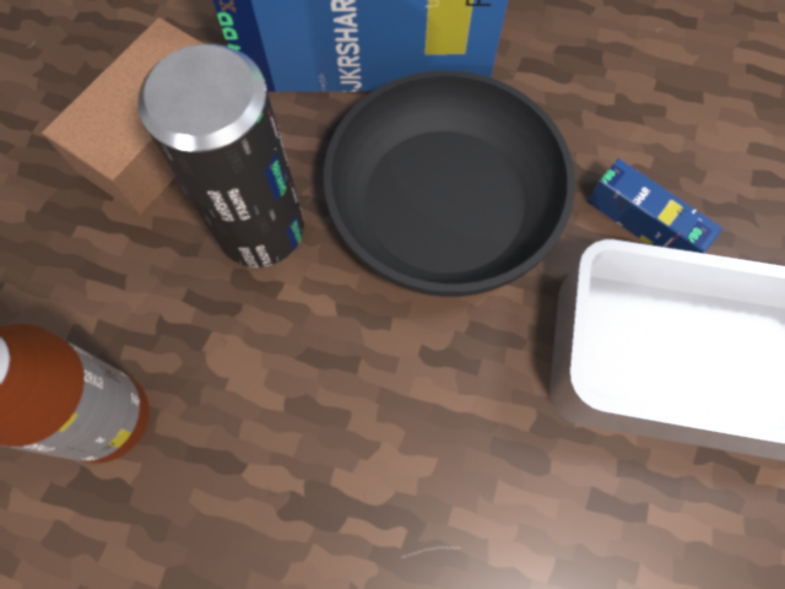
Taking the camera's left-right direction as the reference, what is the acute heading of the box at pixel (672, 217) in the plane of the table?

40°

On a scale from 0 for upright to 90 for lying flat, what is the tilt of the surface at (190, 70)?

90°

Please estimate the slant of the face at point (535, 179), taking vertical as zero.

51°

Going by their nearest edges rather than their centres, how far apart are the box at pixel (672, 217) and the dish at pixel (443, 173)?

0.016m

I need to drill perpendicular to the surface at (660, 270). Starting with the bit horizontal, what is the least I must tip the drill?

0°

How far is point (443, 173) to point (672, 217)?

0.136m

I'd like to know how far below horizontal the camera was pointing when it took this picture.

70°

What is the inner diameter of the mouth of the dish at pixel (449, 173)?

0.134m

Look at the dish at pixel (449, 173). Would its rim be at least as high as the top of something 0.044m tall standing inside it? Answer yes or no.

no

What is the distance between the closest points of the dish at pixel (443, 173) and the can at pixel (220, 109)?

0.016m

